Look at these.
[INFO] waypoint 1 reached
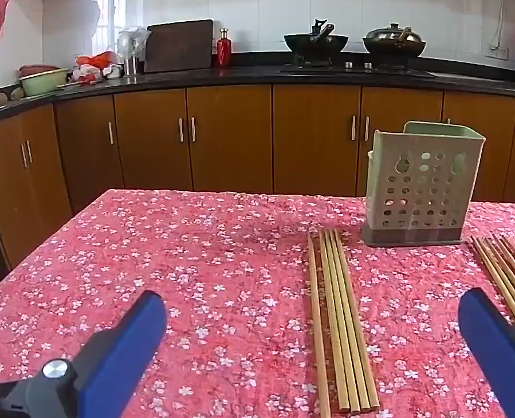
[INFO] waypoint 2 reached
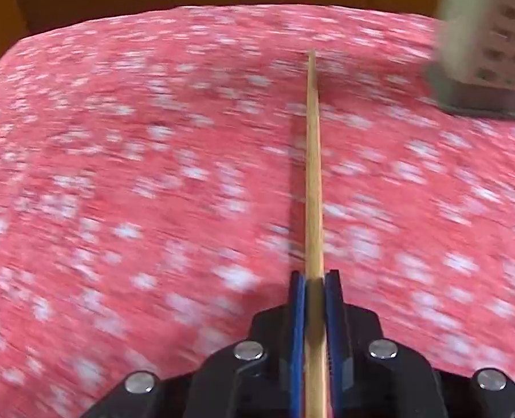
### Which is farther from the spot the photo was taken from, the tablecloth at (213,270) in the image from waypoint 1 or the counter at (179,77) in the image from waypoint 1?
counter

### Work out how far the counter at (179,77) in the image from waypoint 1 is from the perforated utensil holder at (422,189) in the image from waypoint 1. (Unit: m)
1.443

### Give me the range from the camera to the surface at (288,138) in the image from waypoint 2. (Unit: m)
0.179

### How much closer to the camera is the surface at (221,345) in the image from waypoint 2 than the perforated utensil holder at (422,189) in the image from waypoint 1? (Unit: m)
0.254

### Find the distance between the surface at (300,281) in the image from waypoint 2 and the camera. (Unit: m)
0.112

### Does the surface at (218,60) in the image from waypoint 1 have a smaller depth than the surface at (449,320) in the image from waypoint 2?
no

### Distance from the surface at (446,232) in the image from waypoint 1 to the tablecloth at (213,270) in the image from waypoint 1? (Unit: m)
0.289

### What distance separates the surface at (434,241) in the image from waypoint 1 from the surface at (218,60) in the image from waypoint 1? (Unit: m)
1.787

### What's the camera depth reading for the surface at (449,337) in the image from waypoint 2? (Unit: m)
0.112

